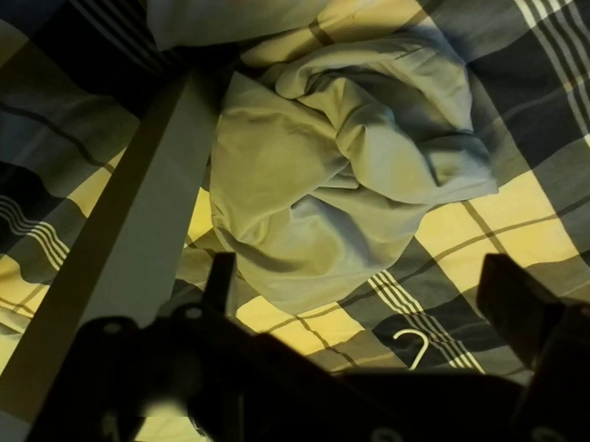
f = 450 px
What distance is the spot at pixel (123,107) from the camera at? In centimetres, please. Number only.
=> 46.0
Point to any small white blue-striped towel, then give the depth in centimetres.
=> Not found
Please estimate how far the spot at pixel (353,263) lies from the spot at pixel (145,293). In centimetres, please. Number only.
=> 28.2
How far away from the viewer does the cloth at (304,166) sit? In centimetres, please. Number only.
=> 42.7
